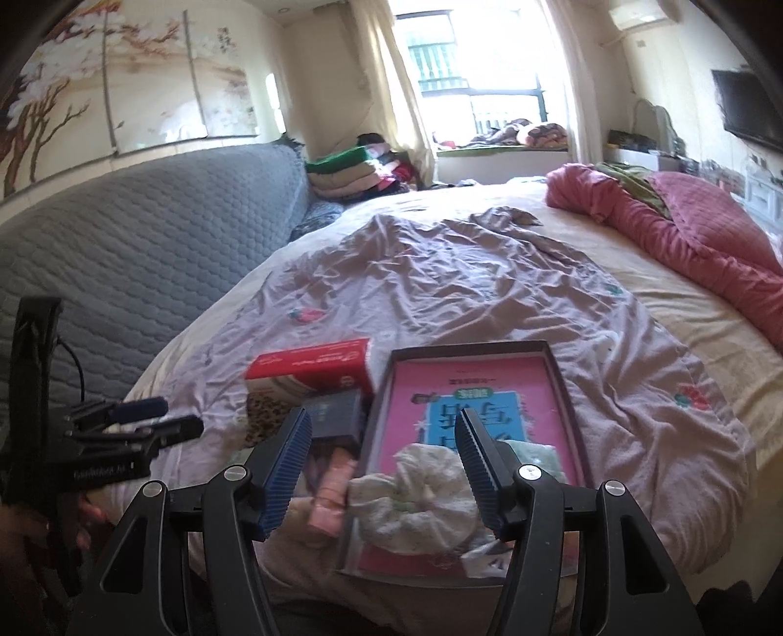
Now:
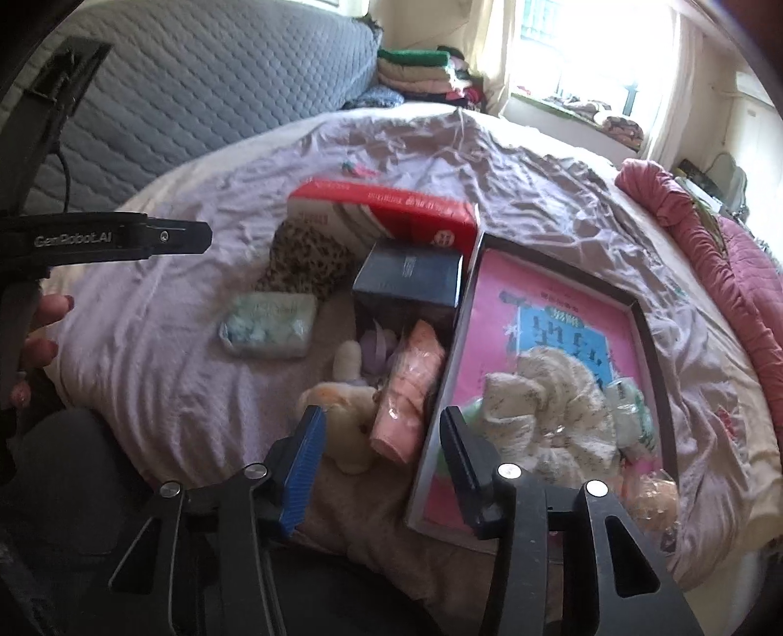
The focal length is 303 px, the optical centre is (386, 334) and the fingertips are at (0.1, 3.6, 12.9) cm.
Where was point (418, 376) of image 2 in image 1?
[335, 484]
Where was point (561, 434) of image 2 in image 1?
[421, 502]
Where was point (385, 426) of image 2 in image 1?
[315, 518]
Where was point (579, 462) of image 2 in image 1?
[446, 518]
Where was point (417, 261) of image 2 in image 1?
[329, 406]
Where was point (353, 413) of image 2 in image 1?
[301, 513]
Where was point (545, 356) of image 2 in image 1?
[407, 453]
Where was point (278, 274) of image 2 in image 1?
[255, 433]
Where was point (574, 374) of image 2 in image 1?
[432, 458]
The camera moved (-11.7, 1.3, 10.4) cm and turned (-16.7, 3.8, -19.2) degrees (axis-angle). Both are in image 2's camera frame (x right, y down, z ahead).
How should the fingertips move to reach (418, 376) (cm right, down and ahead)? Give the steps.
Same point in image 1: (335, 484)
Lens distortion: too large to triangulate
Estimated depth ≈ 17.9 cm
Right of the camera = (x − centre x) × depth ÷ focal length = (418 − 386) × 17.9 ÷ 303 = 1.9 cm
Down from the camera = (y − centre y) × depth ÷ focal length = (376 − 334) × 17.9 ÷ 303 = 2.5 cm
Offset = (right, down, depth) − fingertips = (1.9, 2.5, 17.9) − (0.1, 3.6, 12.9) = (1.8, -1.1, 5.0) cm
If I closed now, would that point be between the fingertips? no
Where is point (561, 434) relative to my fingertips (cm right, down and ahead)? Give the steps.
Same point in image 1: (421, 502)
Lens distortion: too large to triangulate
Estimated depth ≈ 14.2 cm
Right of the camera ≈ 9.8 cm
Down from the camera ≈ 5.5 cm
Offset = (right, down, depth) − fingertips = (9.8, 5.5, 14.2) − (0.1, 3.6, 12.9) = (9.7, 1.9, 1.3) cm
If I closed now, would that point be between the fingertips? no
